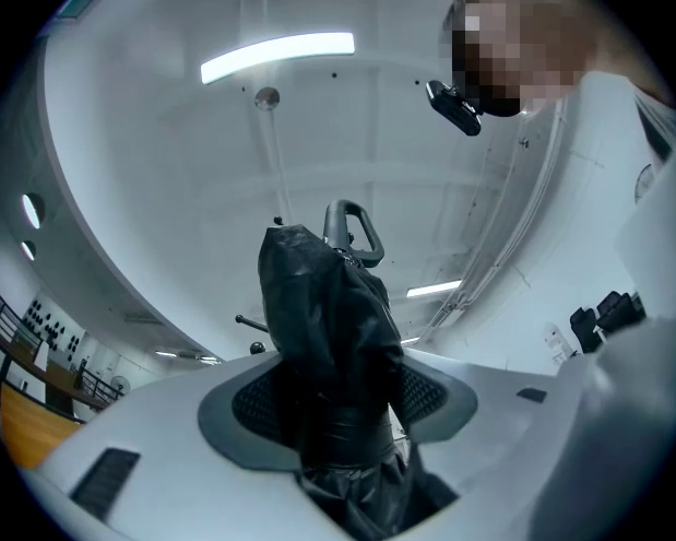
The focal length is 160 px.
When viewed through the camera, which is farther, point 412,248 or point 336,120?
point 412,248

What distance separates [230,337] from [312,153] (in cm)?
380.0

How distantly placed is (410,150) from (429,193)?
888 millimetres

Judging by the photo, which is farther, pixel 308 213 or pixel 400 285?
pixel 400 285

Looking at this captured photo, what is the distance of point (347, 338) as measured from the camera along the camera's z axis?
92 millimetres

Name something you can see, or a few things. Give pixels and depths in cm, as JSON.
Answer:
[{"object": "umbrella", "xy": [331, 340], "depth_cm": 9.2}]

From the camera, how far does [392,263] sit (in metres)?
3.56

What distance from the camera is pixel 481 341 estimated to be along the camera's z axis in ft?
11.53

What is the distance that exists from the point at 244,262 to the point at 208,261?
0.72 meters

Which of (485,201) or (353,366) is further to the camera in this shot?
(485,201)

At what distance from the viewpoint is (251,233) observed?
2.72 meters

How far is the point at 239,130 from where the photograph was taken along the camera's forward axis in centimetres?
164.4

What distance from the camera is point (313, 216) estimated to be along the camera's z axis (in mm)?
2714

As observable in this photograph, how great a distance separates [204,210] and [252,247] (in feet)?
3.55

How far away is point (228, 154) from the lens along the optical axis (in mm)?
1829

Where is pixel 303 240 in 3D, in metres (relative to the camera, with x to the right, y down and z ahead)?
(-0.020, -0.017, 0.093)

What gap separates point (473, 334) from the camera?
380.9 centimetres

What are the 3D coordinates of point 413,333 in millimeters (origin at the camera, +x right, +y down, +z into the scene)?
(2829, 2401, 5671)
